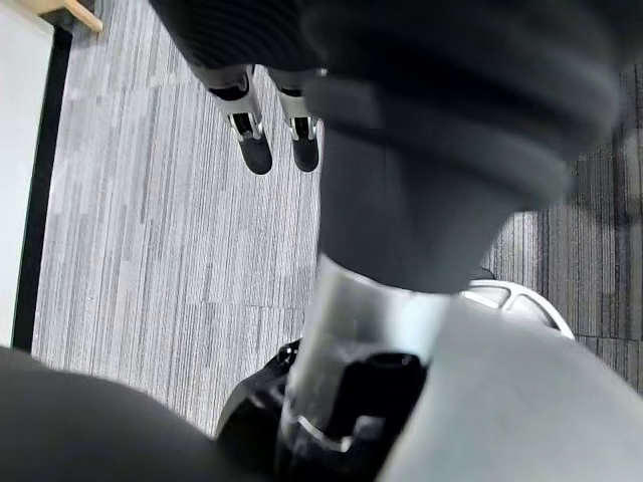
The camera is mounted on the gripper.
Query: Which is nearest the camera out of the spot at pixel (547, 251) and the spot at pixel (130, 345)?
Result: spot at pixel (547, 251)
Query: What distance is the spot at pixel (117, 126) from the camera at, in inches? Leave out the unit.
Result: 35.3
Query: Work out whether the spot at pixel (548, 227) or the spot at pixel (129, 208) is the more distant one.
Result: spot at pixel (129, 208)
